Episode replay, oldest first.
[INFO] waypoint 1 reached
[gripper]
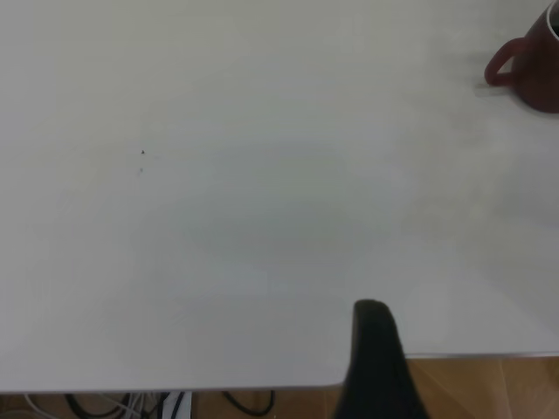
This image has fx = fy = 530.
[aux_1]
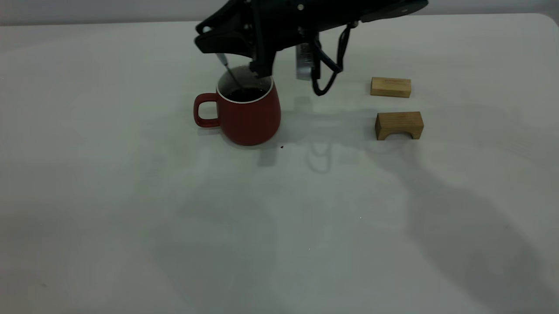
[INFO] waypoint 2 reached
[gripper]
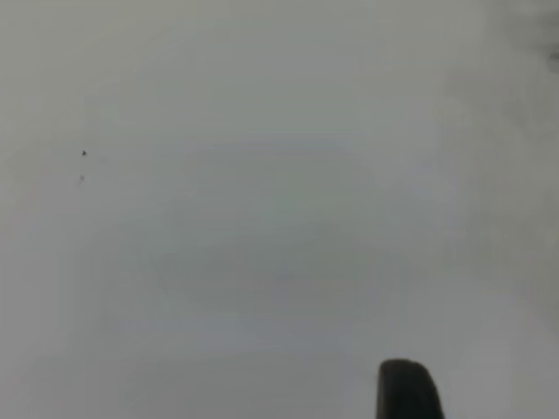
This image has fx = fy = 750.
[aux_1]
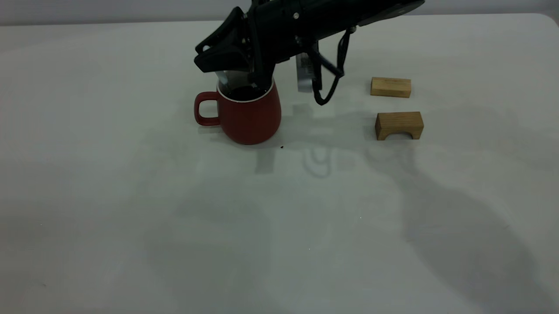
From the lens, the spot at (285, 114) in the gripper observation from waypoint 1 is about 56.5 centimetres away.
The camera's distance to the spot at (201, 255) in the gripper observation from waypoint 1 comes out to 49.8 centimetres.
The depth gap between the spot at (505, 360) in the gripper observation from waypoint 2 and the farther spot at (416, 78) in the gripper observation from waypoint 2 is 10.3 centimetres.
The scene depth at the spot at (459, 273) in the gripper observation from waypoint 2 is 50.1 centimetres.
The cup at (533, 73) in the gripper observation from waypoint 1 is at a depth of 52.6 centimetres.
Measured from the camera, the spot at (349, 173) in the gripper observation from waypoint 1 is 53.3 centimetres away.
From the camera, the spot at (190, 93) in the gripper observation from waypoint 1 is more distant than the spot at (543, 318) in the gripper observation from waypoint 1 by 10.6 centimetres.
